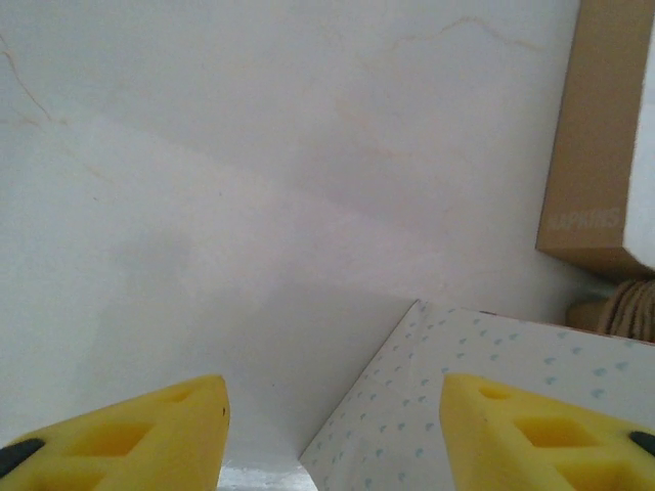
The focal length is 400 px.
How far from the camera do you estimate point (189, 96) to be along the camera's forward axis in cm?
19.4

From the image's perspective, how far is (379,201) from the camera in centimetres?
23.2

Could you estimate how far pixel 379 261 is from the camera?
0.23m

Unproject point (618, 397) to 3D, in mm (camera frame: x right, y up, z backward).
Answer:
(87, -46, -119)

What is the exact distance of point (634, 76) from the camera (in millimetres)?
246

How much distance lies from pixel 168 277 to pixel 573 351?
169 mm

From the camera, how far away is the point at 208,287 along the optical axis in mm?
194

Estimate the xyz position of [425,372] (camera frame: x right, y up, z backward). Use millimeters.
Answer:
(44, -58, -181)

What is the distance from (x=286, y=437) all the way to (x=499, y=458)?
0.542 ft

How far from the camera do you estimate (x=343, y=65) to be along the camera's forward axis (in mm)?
226

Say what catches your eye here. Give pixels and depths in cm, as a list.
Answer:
- brown box [599,133]: 25.7 cm

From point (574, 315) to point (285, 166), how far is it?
0.739ft

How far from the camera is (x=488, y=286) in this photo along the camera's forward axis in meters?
0.26

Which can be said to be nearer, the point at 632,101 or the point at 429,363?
the point at 429,363

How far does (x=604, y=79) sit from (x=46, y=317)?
0.35 meters

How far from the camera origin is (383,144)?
23.4 centimetres

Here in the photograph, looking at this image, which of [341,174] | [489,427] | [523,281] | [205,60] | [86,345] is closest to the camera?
[489,427]

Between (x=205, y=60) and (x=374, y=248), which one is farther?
(x=374, y=248)
